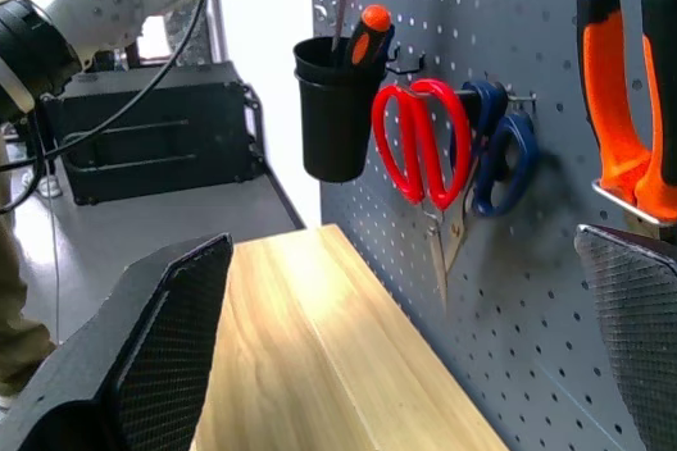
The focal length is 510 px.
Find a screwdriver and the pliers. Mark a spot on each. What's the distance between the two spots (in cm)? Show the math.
Screwdriver: at (367, 44), depth ~ 36.6 cm
Pliers: at (651, 181), depth ~ 19.1 cm
Gap across the image ~ 15.3 cm
Depth gap = 36.6 - 19.1 = 17.5 cm
Total distance = sqrt(gap across the image**2 + depth gap**2) = sqrt(15.3**2 + 17.5**2) = 23.2 cm
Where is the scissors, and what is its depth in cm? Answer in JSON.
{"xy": [418, 136], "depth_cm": 33.4}
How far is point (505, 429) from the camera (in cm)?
41.7
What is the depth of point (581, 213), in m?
0.287
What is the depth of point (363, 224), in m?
0.667
